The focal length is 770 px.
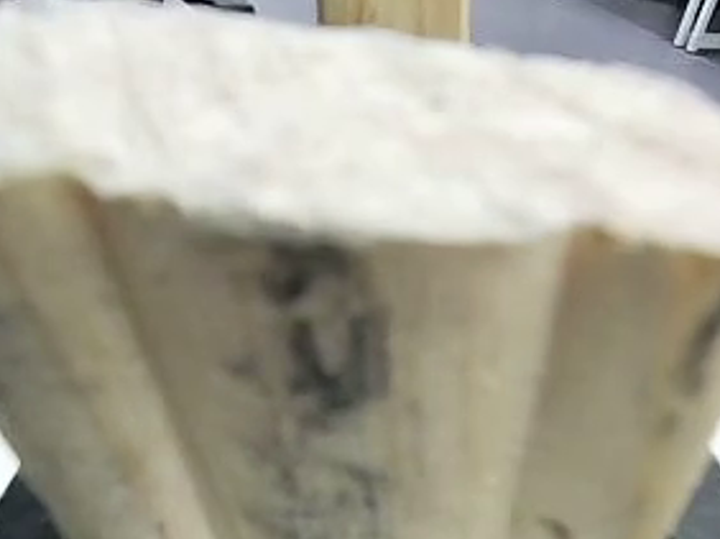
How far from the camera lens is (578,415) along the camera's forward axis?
4.5cm

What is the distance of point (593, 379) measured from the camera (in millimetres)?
43

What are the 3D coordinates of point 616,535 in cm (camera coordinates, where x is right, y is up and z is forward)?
(1.8, -1.9, 5.2)

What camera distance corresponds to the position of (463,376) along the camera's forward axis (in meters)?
0.042

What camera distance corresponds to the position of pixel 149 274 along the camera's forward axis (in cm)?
4.0

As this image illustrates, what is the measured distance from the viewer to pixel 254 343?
0.042 m

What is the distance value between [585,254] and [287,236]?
0.015 meters

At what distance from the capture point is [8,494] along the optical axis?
66 mm

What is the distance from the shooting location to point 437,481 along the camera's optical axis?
1.88 inches

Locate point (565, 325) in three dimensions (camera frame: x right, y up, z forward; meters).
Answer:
(0.011, -0.003, 0.041)

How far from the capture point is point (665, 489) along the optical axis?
5.0 cm

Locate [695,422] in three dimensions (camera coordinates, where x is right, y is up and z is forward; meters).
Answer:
(0.021, -0.009, 0.046)

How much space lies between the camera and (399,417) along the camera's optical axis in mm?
44

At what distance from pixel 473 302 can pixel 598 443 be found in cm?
1.4
